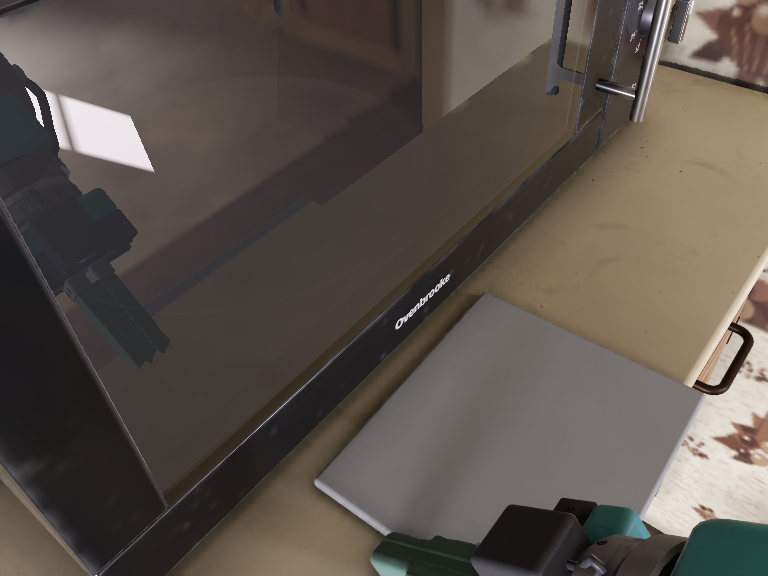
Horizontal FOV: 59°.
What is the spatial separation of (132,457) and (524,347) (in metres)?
0.277

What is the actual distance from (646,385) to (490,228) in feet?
0.517

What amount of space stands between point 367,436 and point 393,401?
3.2 cm

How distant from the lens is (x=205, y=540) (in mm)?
397

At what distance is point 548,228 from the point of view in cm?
58.3

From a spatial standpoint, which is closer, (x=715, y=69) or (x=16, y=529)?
(x=16, y=529)

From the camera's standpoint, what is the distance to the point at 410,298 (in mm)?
458

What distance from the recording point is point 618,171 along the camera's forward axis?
0.637 m

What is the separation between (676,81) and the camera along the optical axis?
752 mm

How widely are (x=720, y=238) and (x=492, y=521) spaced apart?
1.079 feet

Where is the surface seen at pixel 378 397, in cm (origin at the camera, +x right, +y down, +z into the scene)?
(-0.4, 7.5, 46.5)

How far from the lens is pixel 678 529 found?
1284mm

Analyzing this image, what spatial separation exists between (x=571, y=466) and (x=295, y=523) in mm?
169

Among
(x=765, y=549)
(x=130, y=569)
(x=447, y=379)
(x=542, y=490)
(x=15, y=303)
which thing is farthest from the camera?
(x=447, y=379)

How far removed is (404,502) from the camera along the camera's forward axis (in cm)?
40.0

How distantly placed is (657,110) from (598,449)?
0.435 metres

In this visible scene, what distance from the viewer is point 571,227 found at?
22.94 inches

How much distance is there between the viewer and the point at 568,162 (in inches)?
23.13

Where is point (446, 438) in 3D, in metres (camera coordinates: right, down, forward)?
(0.039, 0.095, 0.430)

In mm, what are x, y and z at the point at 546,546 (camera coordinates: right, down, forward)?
(60, 95, 251)

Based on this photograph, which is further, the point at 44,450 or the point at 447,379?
the point at 447,379

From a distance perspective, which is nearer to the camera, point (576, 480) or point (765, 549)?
point (765, 549)

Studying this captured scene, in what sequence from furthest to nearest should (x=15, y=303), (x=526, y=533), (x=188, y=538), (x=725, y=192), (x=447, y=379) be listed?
(x=725, y=192)
(x=447, y=379)
(x=188, y=538)
(x=526, y=533)
(x=15, y=303)
